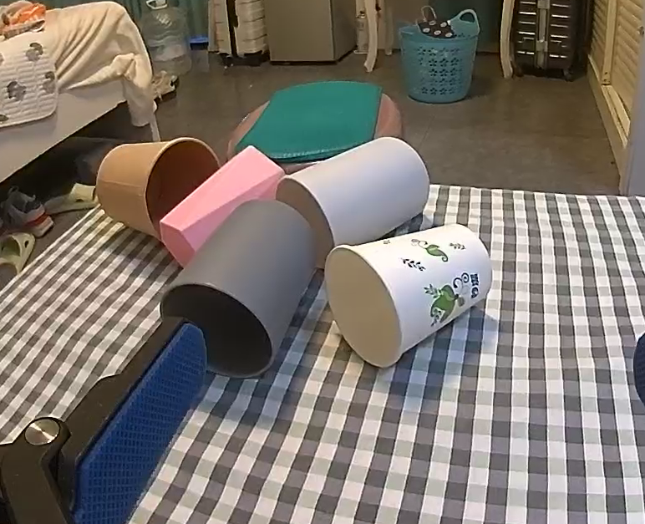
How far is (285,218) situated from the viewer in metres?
0.322

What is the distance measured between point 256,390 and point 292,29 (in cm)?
264.0

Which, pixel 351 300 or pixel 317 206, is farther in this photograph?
pixel 317 206

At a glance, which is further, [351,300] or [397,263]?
[351,300]

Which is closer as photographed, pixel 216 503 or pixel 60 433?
pixel 60 433

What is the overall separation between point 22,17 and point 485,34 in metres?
2.133

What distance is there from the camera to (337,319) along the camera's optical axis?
30.9 cm

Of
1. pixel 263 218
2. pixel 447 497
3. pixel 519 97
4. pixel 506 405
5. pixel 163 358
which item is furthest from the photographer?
pixel 519 97

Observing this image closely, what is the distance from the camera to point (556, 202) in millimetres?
397

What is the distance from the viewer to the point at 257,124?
2.436 feet

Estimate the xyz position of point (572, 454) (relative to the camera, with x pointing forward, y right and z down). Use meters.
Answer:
(0.219, 0.116, 0.099)

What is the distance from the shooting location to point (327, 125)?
709 millimetres

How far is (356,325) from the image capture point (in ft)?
0.954

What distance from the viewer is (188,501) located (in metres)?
0.230

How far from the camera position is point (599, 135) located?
1.646 m

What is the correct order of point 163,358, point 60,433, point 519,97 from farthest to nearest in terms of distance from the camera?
point 519,97 → point 163,358 → point 60,433

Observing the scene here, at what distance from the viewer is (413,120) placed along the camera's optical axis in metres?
1.905

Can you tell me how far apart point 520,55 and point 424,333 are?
2316 millimetres

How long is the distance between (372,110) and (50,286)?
521 millimetres

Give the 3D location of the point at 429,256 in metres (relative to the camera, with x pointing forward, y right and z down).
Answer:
(0.274, 0.057, -0.002)

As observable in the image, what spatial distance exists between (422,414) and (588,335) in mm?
113

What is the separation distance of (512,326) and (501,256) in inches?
2.73

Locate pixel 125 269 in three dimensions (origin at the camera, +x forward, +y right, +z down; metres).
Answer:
(0.403, -0.162, 0.011)
